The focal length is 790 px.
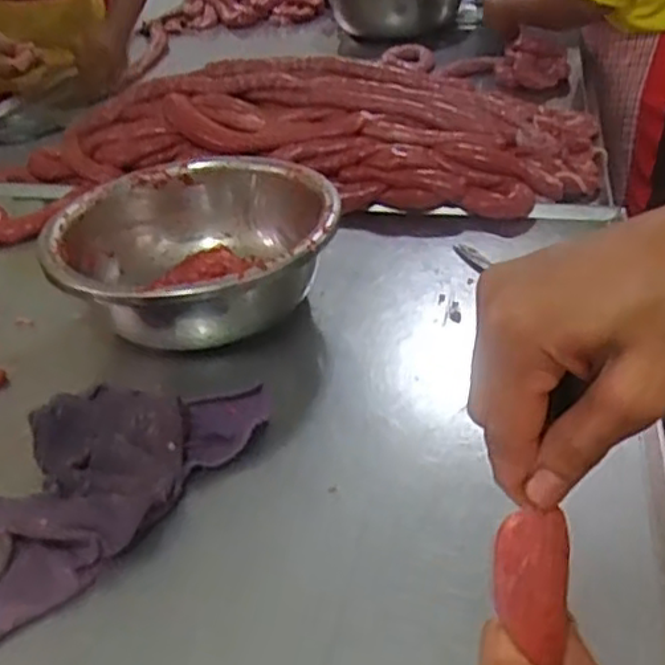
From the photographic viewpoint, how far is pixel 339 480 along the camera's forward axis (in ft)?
2.084

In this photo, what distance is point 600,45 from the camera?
54.66 inches

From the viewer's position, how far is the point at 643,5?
50.10 inches

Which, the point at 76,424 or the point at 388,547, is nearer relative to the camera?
the point at 388,547

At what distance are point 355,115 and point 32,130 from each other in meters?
0.642

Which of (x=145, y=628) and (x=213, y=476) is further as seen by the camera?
(x=213, y=476)

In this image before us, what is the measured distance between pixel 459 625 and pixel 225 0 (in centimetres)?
179.6

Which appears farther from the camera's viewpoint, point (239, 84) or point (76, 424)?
point (239, 84)

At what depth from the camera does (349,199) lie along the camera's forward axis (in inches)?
39.53

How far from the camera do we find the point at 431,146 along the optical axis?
99.9 cm

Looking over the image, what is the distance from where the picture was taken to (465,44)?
1635mm

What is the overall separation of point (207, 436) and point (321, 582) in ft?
0.568

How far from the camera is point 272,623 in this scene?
21.45 inches

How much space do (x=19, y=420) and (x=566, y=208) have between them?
2.142 feet

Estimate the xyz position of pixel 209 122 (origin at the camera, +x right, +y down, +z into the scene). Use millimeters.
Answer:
(-163, -281, 1059)

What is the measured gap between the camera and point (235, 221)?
0.932 m

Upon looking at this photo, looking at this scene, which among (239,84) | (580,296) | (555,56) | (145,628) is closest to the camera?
(580,296)

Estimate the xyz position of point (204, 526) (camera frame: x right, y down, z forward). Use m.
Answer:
(-0.094, 0.144, 0.613)

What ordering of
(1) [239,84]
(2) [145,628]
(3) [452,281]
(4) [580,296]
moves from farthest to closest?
(1) [239,84] > (3) [452,281] > (2) [145,628] > (4) [580,296]

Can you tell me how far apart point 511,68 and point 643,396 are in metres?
1.276

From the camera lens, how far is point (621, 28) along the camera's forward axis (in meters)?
1.336

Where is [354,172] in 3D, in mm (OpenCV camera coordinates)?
(28, -203, 999)

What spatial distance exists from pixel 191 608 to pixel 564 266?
390 mm
